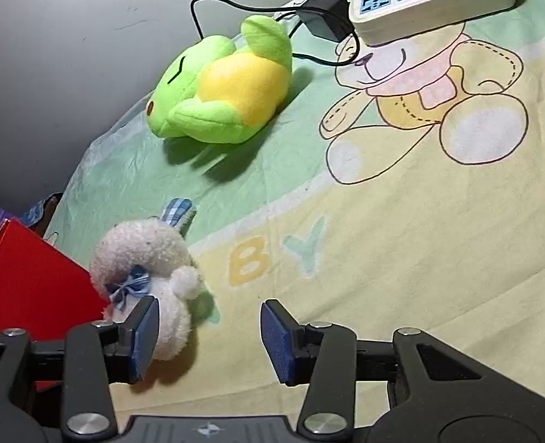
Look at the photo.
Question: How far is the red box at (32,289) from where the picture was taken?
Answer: It's 276 mm away.

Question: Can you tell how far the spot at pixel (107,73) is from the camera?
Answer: I'd say 634 mm.

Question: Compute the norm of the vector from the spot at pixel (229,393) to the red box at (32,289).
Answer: It's about 175 mm.

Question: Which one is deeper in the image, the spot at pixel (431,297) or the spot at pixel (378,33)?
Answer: The spot at pixel (378,33), it's more distant.

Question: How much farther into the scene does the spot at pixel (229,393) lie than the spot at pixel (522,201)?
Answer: Just about 38 mm.

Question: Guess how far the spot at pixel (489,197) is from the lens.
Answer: Roughly 207 mm from the viewpoint.

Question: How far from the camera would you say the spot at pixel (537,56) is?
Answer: 232 mm from the camera.

